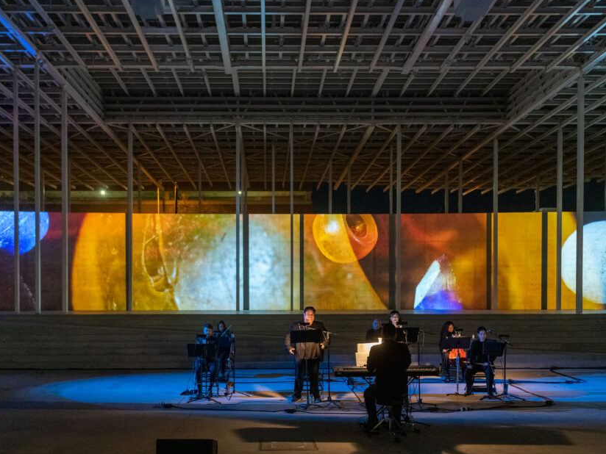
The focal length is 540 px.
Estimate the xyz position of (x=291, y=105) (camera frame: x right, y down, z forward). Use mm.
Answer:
(-365, -3875, 17226)

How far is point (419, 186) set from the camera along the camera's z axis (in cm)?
3170

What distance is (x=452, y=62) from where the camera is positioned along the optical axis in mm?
14145

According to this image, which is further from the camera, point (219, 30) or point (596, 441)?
point (219, 30)

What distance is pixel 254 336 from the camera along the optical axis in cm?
1450

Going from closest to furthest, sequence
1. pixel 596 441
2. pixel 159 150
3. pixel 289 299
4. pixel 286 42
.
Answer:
1. pixel 596 441
2. pixel 286 42
3. pixel 289 299
4. pixel 159 150

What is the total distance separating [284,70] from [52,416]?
10163 mm

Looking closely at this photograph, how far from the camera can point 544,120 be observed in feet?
59.7

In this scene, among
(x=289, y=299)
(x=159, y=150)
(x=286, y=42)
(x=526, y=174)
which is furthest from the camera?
(x=526, y=174)

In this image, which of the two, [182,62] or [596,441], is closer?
[596,441]

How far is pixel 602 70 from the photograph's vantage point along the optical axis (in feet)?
48.6

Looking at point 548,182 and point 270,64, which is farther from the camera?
point 548,182

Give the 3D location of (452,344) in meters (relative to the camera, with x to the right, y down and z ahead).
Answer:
(2.75, 2.17, 9.94)

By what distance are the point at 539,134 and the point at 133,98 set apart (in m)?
14.9

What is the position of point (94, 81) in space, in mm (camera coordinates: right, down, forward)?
(-6255, -4355, 16204)

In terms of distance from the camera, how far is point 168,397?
9838mm

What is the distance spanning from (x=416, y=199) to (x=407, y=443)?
90.9ft

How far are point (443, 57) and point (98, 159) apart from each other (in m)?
16.5

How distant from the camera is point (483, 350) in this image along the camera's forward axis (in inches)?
368

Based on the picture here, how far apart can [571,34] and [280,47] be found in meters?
6.85

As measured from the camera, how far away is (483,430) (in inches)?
296

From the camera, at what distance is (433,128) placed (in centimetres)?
1907

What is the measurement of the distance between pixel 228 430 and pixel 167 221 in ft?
39.7
